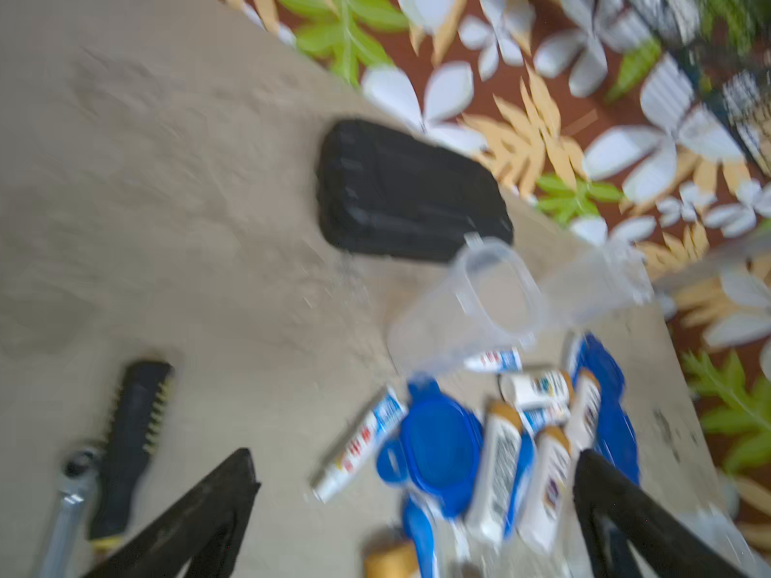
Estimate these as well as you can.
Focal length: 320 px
### What movement along the gripper's own three axes takes its tips to the white bottle at [489, 504]?
(A) left by 68mm, then down by 210mm, then forward by 116mm (B) right by 68mm, then down by 210mm, then forward by 116mm (C) right by 68mm, then up by 210mm, then forward by 116mm (D) left by 68mm, then up by 210mm, then forward by 116mm
(B)

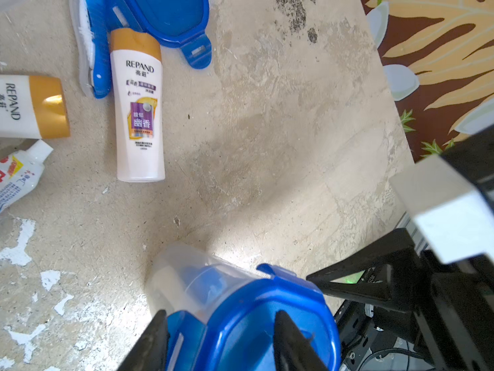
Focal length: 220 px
### What movement along the gripper's own three axes takes its tips to the toothpaste tube at [10, 178]?
(A) left by 153mm, then up by 26mm, then forward by 89mm (B) right by 153mm, then down by 26mm, then forward by 89mm (C) left by 153mm, then down by 26mm, then forward by 89mm (D) right by 153mm, then up by 26mm, then forward by 89mm
(A)

